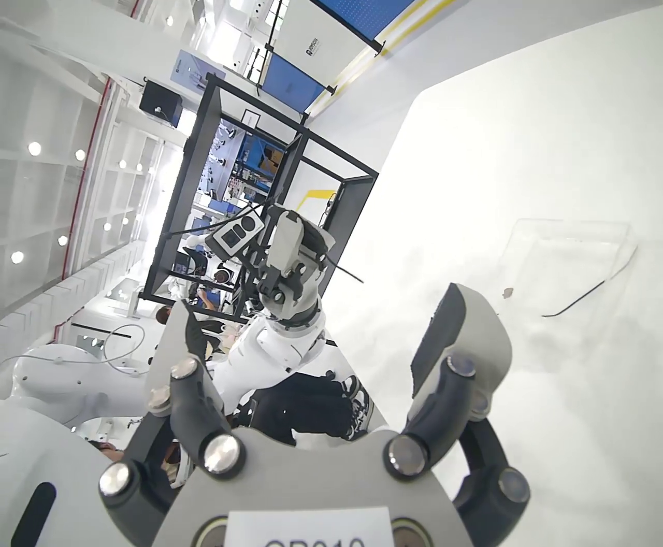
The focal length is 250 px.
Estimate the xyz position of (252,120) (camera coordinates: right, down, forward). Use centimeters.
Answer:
(-140.2, -303.7, 473.7)

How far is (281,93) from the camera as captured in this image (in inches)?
197.03

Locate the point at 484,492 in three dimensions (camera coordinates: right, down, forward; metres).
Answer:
(0.042, 0.057, 0.062)

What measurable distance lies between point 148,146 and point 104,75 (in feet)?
4.490

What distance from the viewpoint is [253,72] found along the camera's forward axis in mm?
4886

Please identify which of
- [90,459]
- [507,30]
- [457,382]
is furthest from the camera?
[507,30]

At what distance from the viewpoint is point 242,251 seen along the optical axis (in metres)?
0.309

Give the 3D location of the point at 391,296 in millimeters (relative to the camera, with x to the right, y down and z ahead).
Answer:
(122, 40, 450)

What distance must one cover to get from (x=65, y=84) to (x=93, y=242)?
2.660 m

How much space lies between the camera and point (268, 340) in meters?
0.379

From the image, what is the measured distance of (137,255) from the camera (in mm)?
5054

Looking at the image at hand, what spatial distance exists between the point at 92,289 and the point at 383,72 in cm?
559.6

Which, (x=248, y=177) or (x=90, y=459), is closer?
(x=90, y=459)

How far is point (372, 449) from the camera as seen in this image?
0.198 ft

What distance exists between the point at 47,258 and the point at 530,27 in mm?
5902

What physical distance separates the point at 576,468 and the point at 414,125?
637 millimetres

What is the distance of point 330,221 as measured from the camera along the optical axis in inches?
58.57

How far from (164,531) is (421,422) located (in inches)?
2.46

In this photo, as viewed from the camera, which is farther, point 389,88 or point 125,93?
point 125,93

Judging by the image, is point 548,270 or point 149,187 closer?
point 548,270

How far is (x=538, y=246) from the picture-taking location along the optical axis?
0.262m

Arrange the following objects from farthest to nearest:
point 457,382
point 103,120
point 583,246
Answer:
point 103,120 > point 583,246 > point 457,382

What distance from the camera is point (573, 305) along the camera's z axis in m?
0.220
